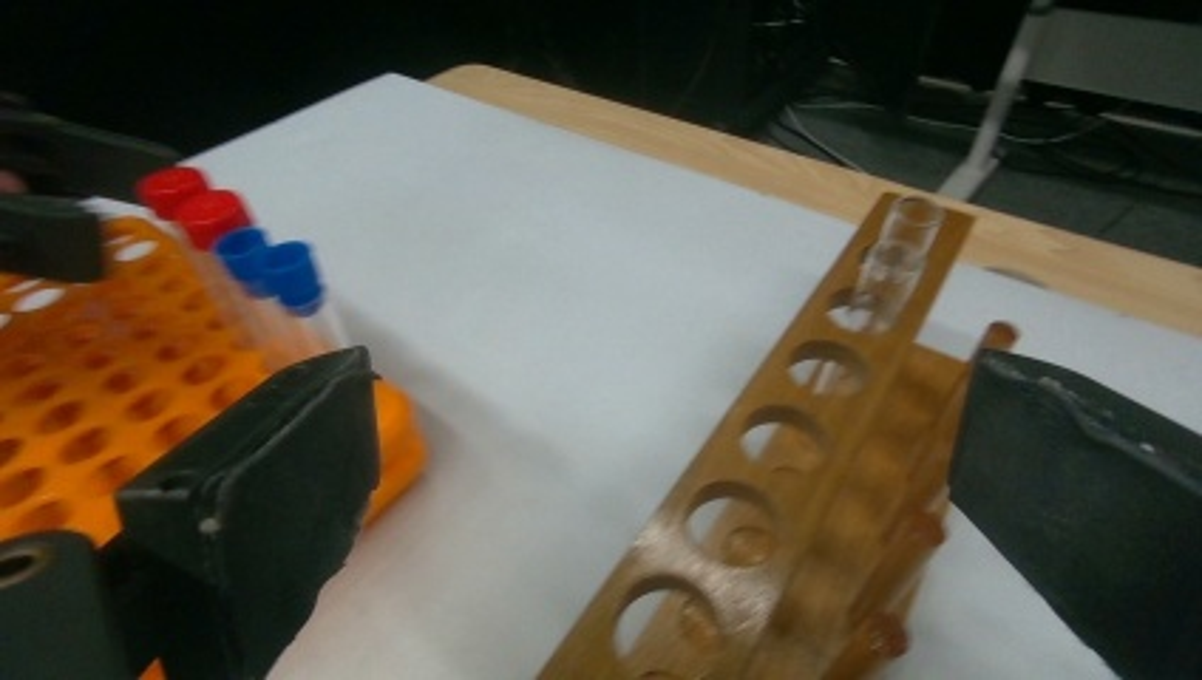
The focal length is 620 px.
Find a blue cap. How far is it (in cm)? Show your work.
Position in the image: (290, 270)
Opposite edges: (281, 244), (302, 314)
Size in pixels = √((302 − 281)² + (314 − 244)²) = 73 px
Actual size ≈ 2.2 cm
Depth = focal length × actual size / size in pixels = 620 × 2.2 / 73 = 18.7 cm
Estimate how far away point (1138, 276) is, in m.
0.355
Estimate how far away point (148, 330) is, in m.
0.268
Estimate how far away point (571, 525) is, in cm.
24.2
